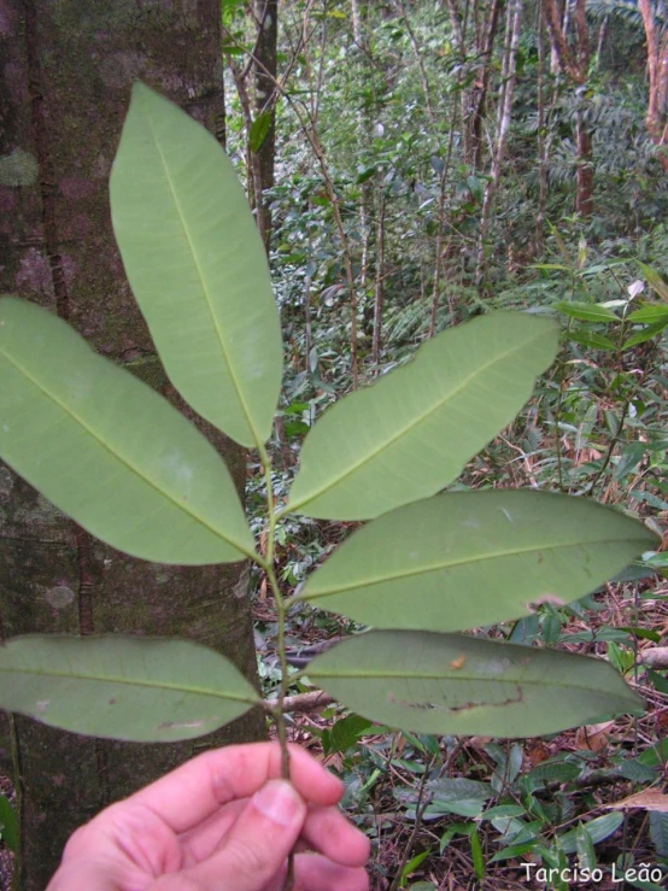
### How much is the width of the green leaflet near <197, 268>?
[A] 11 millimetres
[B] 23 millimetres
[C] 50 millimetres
[C] 50 millimetres

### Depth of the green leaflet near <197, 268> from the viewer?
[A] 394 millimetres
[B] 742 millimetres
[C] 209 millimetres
[A] 394 millimetres

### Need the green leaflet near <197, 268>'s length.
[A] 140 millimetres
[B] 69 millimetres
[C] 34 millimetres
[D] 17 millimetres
[A] 140 millimetres

